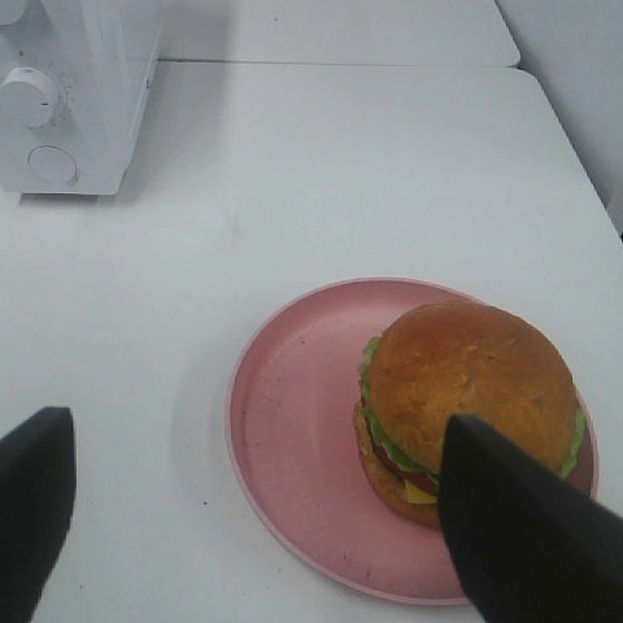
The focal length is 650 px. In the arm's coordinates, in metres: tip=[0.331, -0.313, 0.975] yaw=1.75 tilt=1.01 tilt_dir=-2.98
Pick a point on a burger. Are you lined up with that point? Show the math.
Burger: pixel (471, 391)
Going straight down, the gripper lands: below the image
Error right in the image ≈ 0.097 m
Error up in the image ≈ 0.085 m
Image right, in the arm's axes = (cos(yaw), sin(yaw)) = (cos(1.75), sin(1.75)) = (-0.178, 0.984)
Image up, in the arm's axes = (-sin(yaw), cos(yaw)) = (-0.984, -0.178)
Move = error right · image right + error up · image up = 0.097 · (-0.178, 0.984) + 0.085 · (-0.984, -0.178) = (-0.101, 0.080) m
Target = tip + move = (0.331, -0.313) + (-0.101, 0.080) = (0.230, -0.233) m
Length of the move = √((-0.101)² + 0.080²) = 0.129 m
Lined up (within 0.02 m)? 0.129 ≥ 0.02, so no
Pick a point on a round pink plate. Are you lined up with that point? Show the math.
Round pink plate: pixel (288, 414)
Going straight down, the gripper lands: below the image
Error right in the image ≈ 0.026 m
Error up in the image ≈ 0.128 m
Image right, in the arm's axes = (cos(yaw), sin(yaw)) = (cos(1.75), sin(1.75)) = (-0.178, 0.984)
Image up, in the arm's axes = (-sin(yaw), cos(yaw)) = (-0.984, -0.178)
Move = error right · image right + error up · image up = 0.026 · (-0.178, 0.984) + 0.128 · (-0.984, -0.178) = (-0.131, 0.003) m
Target = tip + move = (0.331, -0.313) + (-0.131, 0.003) = (0.200, -0.310) m
Length of the move = √((-0.131)² + 0.003²) = 0.131 m
Lined up (within 0.02 m)? 0.131 ≥ 0.02, so no
